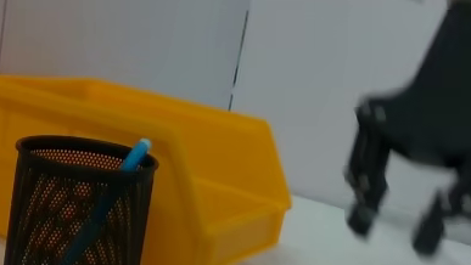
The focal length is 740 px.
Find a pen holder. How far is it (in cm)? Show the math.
Location: (66, 175)
Edges: (8, 233), (141, 250)
Span in pixels = sqrt((141 - 8)^2 + (250 - 233)^2) = 134 px
True span ≈ 7.6 cm
Depth = focal length * true span / span in pixels = 740 * 7.6 / 134 = 42.0 cm
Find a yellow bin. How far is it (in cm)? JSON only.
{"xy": [220, 197], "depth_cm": 60.1}
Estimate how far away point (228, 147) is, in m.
0.598
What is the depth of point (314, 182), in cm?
91.3
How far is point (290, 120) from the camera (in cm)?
91.7
